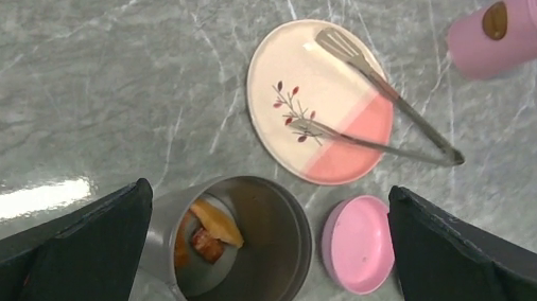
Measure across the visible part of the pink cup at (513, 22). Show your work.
Physical size ~ 9.2 cm
Edge pixels: (503, 1), (532, 59)
Apparent size = sqrt((532 - 503)**2 + (59 - 1)**2) = 65 px
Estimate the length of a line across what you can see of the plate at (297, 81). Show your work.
Physical size ~ 20.9 cm
Edge pixels: (298, 20), (339, 183)
Apparent size = sqrt((339 - 298)**2 + (183 - 20)**2) = 168 px
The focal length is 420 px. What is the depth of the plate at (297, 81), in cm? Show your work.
Depth = focal length * physical size / apparent size = 420 * 20.9 / 168 = 52.2 cm
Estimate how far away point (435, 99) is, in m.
0.63
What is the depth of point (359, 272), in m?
0.50
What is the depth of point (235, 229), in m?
0.41
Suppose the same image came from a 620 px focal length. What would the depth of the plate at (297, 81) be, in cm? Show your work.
Depth = focal length * physical size / apparent size = 620 * 20.9 / 168 = 77.1 cm
